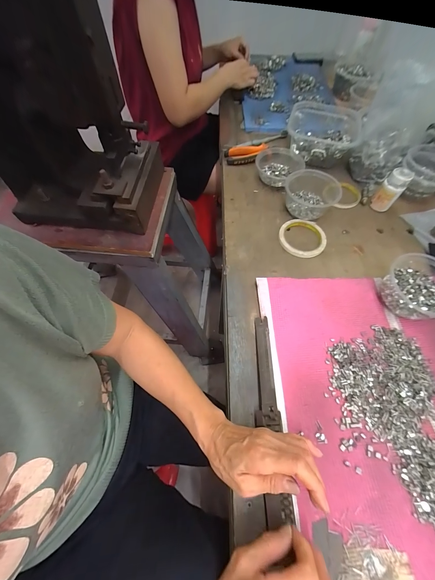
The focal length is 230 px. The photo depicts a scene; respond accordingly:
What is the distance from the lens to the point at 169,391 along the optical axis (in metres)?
0.33

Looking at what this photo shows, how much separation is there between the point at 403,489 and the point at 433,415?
4.36 inches

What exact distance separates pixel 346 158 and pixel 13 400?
0.76 metres

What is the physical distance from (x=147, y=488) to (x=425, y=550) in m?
0.44

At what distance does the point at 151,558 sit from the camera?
1.196 feet

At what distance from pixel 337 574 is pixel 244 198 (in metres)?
0.61

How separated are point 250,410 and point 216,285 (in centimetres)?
97.0

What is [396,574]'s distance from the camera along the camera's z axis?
255 mm

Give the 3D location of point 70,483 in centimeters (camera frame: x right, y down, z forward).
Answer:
(-17.4, 22.9, 27.1)

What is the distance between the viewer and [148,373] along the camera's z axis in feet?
1.11

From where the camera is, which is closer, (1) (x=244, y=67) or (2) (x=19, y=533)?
(2) (x=19, y=533)

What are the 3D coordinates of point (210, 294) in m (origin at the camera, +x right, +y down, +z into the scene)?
(-0.038, 0.026, 1.293)

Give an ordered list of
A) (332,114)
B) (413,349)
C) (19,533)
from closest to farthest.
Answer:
(19,533) → (413,349) → (332,114)

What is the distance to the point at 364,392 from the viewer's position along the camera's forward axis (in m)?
0.34

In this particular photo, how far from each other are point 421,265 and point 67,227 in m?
0.73

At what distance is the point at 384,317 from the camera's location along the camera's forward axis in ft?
1.31

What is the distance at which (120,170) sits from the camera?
49.1cm

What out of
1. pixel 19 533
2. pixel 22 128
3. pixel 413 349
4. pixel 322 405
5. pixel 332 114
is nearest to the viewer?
pixel 19 533

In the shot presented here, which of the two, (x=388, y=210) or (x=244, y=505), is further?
(x=388, y=210)

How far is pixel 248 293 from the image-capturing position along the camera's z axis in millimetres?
429

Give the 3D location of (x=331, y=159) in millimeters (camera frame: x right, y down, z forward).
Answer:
(288, -332, 582)

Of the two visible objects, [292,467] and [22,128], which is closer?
[292,467]

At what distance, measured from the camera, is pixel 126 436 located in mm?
395
